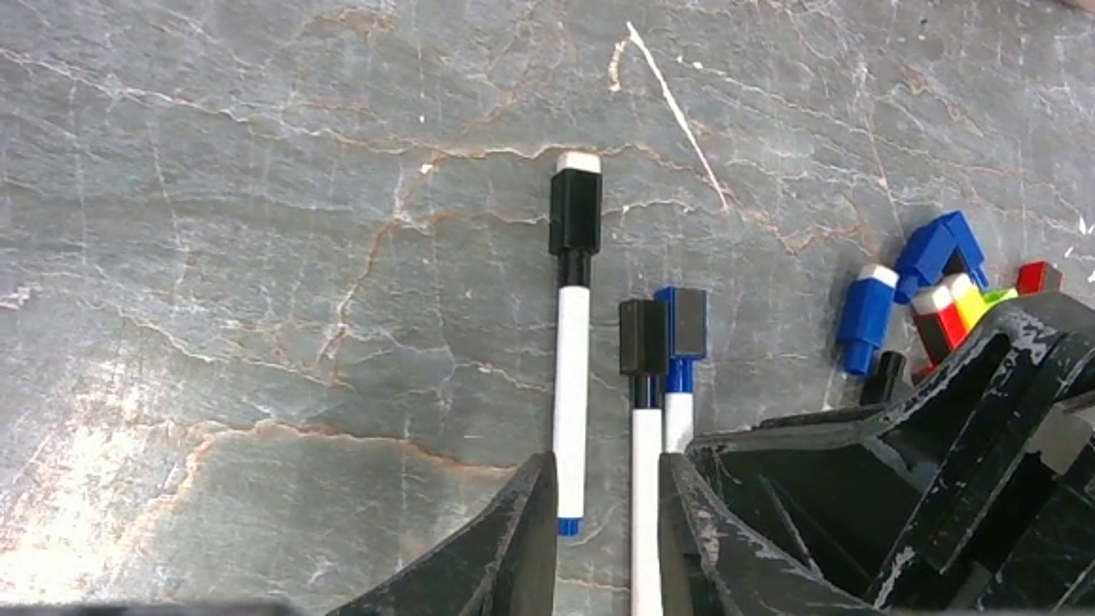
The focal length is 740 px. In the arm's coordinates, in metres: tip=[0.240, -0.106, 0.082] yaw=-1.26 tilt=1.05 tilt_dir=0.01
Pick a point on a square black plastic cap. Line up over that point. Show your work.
Square black plastic cap: pixel (641, 319)
Going straight down, the gripper lands at: (495, 466)
Gap right in the image ≈ 0.041 m
Gap up in the image ≈ 0.043 m
Image right, in the arm's axes = (cos(yaw), sin(yaw)) = (cos(-1.26), sin(-1.26)) = (0.306, -0.952)
Image up, in the arm's axes = (-sin(yaw), cos(yaw)) = (0.952, 0.306)
Move = gap right × image right + gap up × image up = 0.041 × (0.306, -0.952) + 0.043 × (0.952, 0.306) = (0.053, -0.026) m
Goal = tip + move = (0.240, -0.106) + (0.053, -0.026) = (0.293, -0.132) m
Distance to move = √(0.053² + (-0.026)²) = 0.059 m
Lined up before the move (within 0.02 m)? 0.059 ≥ 0.02, so no
